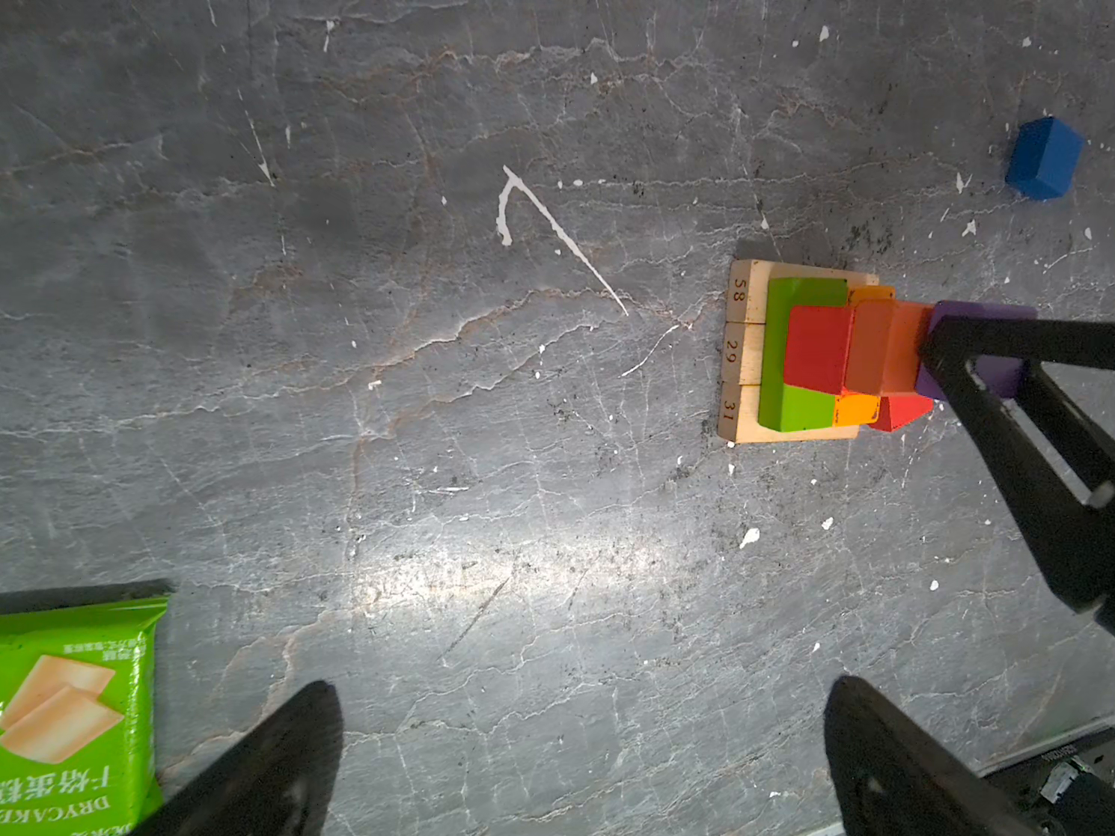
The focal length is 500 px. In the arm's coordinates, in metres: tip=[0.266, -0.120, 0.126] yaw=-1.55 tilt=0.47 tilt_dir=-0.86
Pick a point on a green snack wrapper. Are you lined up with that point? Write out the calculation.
Green snack wrapper: at (50, 730)
Spot straight below the gripper: (475, 509)
Offset right in the picture ≈ -0.130 m
Offset up in the picture ≈ -0.044 m
Picture right, in the arm's axes = (cos(yaw), sin(yaw)) = (cos(-1.55), sin(-1.55)) = (0.021, -1.000)
Picture up, in the arm's axes = (-sin(yaw), cos(yaw)) = (1.000, 0.021)
Move = offset right × picture right + offset up × picture up = -0.130 × (0.021, -1.000) + (-0.044) × (1.000, 0.021) = (-0.047, 0.129) m
Goal = tip + move = (0.266, -0.120) + (-0.047, 0.129) = (0.219, 0.009) m
Length of the move = √((-0.047)² + 0.129²) = 0.137 m
Lined up (within 0.02 m)? 0.137 ≥ 0.02, so no
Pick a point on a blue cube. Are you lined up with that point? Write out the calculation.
Blue cube: at (1044, 158)
Spot straight below the gripper: (475, 509)
Offset right in the picture ≈ 0.298 m
Offset up in the picture ≈ 0.148 m
Picture right, in the arm's axes = (cos(yaw), sin(yaw)) = (cos(-1.55), sin(-1.55)) = (0.021, -1.000)
Picture up, in the arm's axes = (-sin(yaw), cos(yaw)) = (1.000, 0.021)
Move = offset right × picture right + offset up × picture up = 0.298 × (0.021, -1.000) + 0.148 × (1.000, 0.021) = (0.154, -0.295) m
Goal = tip + move = (0.266, -0.120) + (0.154, -0.295) = (0.420, -0.415) m
Length of the move = √(0.154² + (-0.295)²) = 0.333 m
Lined up (within 0.02 m)? 0.333 ≥ 0.02, so no
